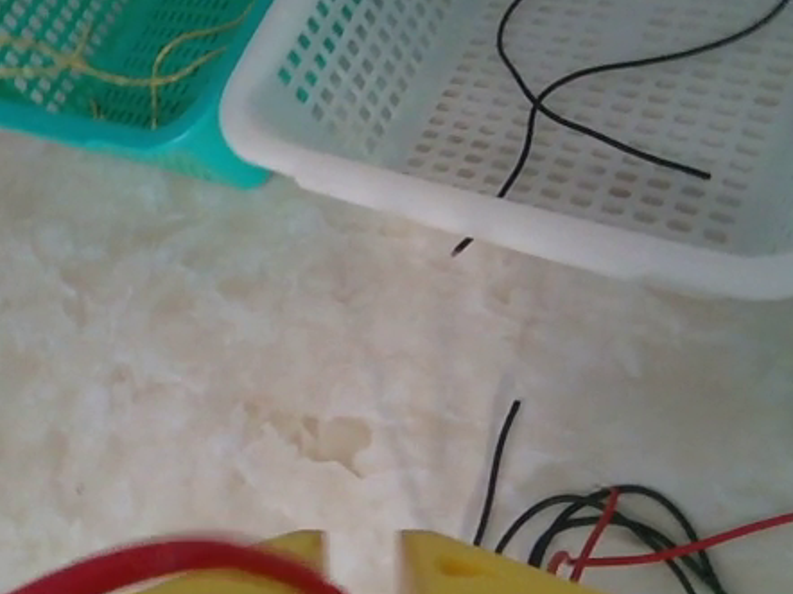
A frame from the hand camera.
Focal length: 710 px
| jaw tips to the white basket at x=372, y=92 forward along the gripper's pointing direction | 32.7 centimeters |
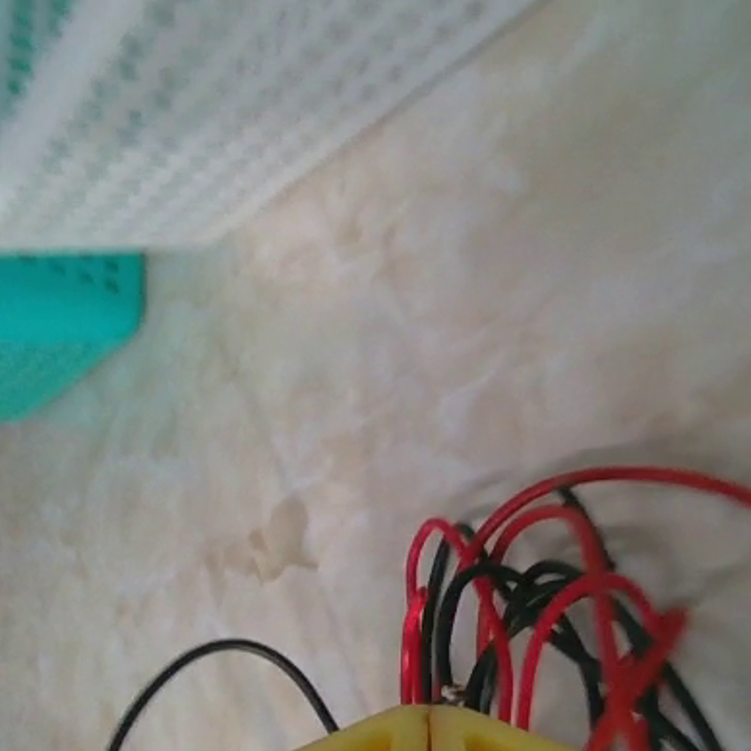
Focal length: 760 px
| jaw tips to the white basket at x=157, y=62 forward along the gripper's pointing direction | 12.3 centimeters |
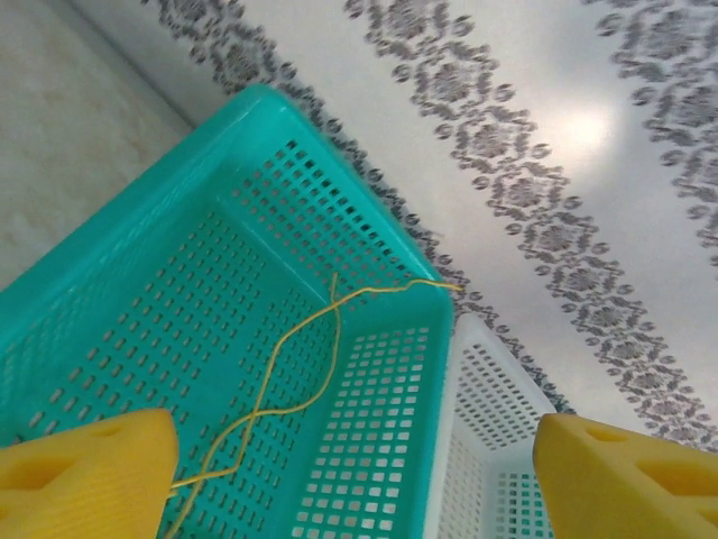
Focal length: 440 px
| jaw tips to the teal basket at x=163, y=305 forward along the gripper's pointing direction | 20.2 centimeters |
